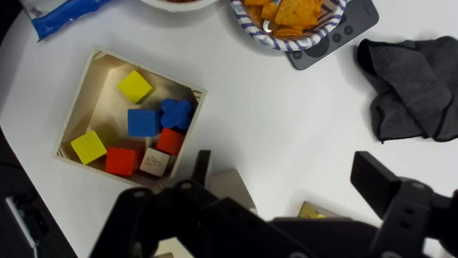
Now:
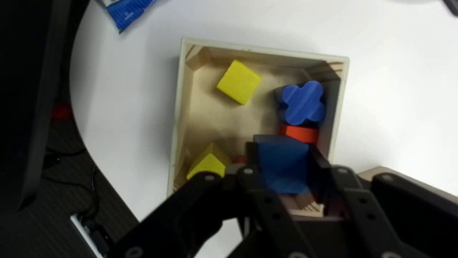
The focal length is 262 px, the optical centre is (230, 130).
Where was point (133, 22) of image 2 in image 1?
[52, 34]
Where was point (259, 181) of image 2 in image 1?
on the gripper
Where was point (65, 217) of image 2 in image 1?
[0, 197]
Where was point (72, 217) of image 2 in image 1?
[7, 199]
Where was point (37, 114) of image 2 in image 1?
out of view
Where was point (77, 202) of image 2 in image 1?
[16, 185]
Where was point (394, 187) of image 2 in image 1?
on the gripper
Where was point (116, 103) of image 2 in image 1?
[31, 94]
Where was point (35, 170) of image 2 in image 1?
out of view
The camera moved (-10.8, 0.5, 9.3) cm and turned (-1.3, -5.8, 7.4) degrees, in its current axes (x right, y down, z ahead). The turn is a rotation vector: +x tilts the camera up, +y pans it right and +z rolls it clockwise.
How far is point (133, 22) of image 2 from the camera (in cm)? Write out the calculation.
Same point in image 1: (52, 34)
Lens distortion: small
Without the rotation = (52, 34) rotated by (1.3, 5.8, -7.4) degrees = (77, 54)
Shift in x = 77 - 133 = -56 px
Pixels from centre = 77 - 230 = -153 px
Depth = (focal length · move right - pixels from centre · move ahead) / shift = (262 · (-10.8) - (-153) · 9.3) / (-56) = (-2829.6 - (-1422.9)) / (-56) = -1406.7 / (-56) = 25.1 cm
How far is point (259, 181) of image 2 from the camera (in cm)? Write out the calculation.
Same point in image 1: it moves with the camera, so can't triangulate
Estimated depth ≈ 11.7 cm
